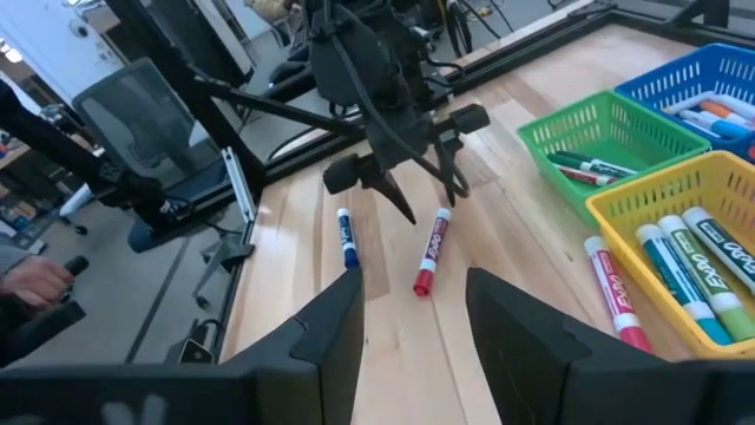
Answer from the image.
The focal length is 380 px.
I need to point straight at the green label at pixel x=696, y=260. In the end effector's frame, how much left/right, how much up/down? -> The alignment correction needed for the green label at pixel x=696, y=260 in the tool frame is 0.229m right and 0.077m down.
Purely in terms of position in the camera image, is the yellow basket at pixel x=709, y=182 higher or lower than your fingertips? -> The yellow basket at pixel x=709, y=182 is higher in the camera image.
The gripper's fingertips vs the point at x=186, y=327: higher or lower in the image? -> The gripper's fingertips are higher in the image.
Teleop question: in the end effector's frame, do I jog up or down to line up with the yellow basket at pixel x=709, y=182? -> To aim directly at the yellow basket at pixel x=709, y=182, the end effector must shift, in its own frame, down.
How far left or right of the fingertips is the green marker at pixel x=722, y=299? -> The arm's lateral step to align the jaws with the green marker at pixel x=722, y=299 is 0.224m right.
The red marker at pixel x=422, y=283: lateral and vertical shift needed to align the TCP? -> Aligning the claw with the red marker at pixel x=422, y=283 in the gripper's frame takes 0.034m right and 0.149m down.
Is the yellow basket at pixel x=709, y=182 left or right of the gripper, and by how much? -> The sideways correction needed to align the end effector with the yellow basket is 0.262m right.
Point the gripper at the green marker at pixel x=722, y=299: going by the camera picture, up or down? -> In the camera picture, the vertical way to aim at the green marker at pixel x=722, y=299 is down.
